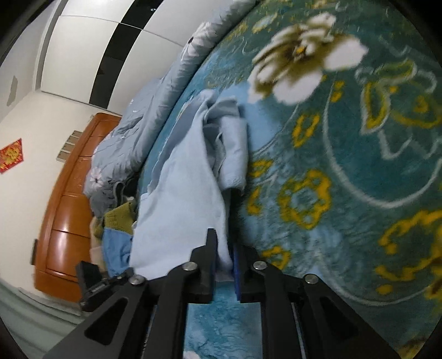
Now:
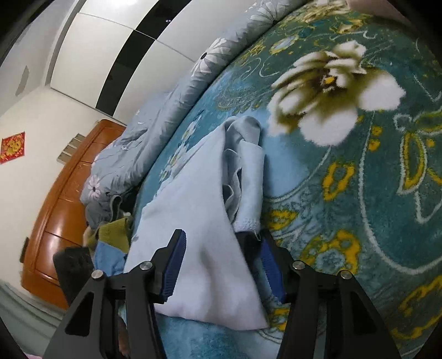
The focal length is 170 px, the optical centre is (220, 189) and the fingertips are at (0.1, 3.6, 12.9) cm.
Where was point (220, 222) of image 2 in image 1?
[210, 188]
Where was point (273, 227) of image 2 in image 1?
[253, 175]
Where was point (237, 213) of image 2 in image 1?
[223, 173]
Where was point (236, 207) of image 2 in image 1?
[222, 169]
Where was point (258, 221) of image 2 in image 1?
[244, 177]
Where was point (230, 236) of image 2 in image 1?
[218, 197]
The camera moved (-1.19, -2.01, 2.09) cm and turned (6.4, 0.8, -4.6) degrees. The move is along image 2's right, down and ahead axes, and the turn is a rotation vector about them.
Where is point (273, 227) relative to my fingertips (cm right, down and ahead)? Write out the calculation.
Match in image 1: (253, 175)
Lens distortion: small
Corrected for the turn = (253, 175) rotated by (-6.4, -0.8, 4.6) degrees = (251, 197)
Parallax in y = 197 − 227 = -30 px
Pixels from centre = 197 − 189 = 8 px
Depth = (focal length × move down − pixels from centre × move ahead) ÷ parallax = (170 × (-2.01) − 8 × 2.09) ÷ (-30) = (-341.7 − 16.72) ÷ (-30) = -358.42 ÷ (-30) = 11.9 cm
Right of the camera ≈ 3.9 cm
Down from the camera ≈ 2.8 cm
From the fingertips = (right, down, depth) − fingertips = (3.9, 2.8, 11.9) − (0.1, 3.6, 12.9) = (3.8, -0.8, -1.0) cm
Between the fingers? maybe
